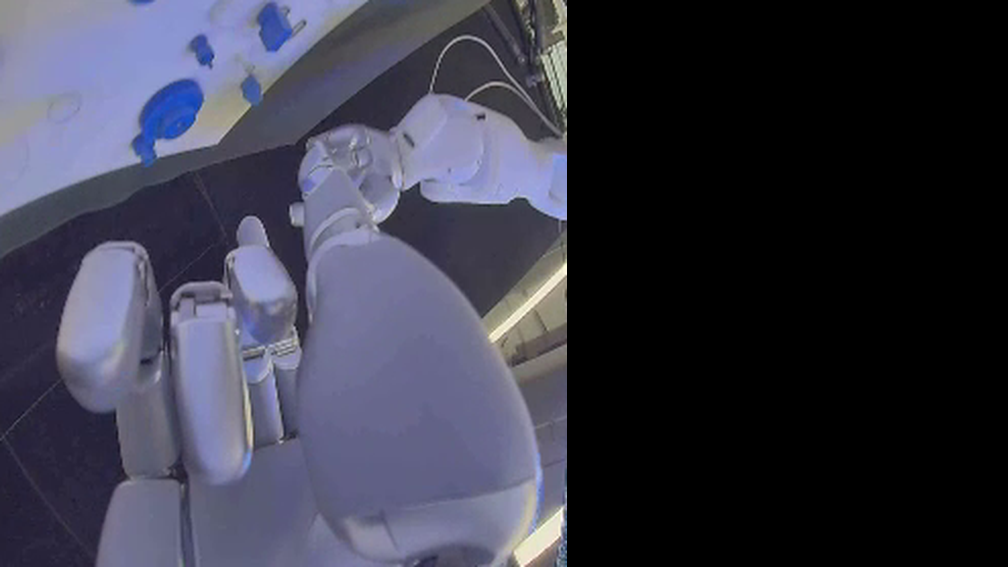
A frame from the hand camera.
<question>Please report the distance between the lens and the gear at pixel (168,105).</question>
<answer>205 millimetres</answer>
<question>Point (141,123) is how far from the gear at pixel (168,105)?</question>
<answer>28 millimetres</answer>
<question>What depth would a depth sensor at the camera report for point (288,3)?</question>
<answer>178 millimetres</answer>
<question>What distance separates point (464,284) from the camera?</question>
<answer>1144 millimetres</answer>
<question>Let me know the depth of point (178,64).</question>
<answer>185 millimetres</answer>
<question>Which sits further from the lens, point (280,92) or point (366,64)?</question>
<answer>point (366,64)</answer>
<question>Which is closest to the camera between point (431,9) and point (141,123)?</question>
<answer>point (141,123)</answer>
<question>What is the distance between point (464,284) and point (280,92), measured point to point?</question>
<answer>1196 millimetres</answer>
